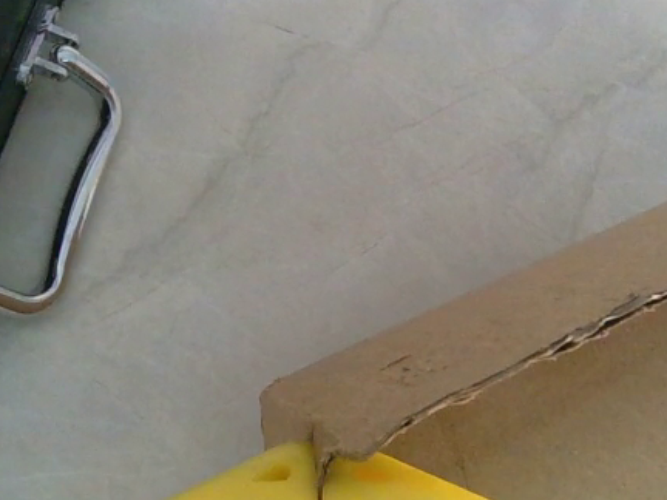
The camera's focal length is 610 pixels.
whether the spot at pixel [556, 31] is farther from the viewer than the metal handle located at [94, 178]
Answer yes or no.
yes
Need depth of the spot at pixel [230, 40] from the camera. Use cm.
28
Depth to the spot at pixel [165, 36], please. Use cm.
27
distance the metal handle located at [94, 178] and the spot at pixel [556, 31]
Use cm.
27
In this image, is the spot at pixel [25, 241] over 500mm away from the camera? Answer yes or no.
no
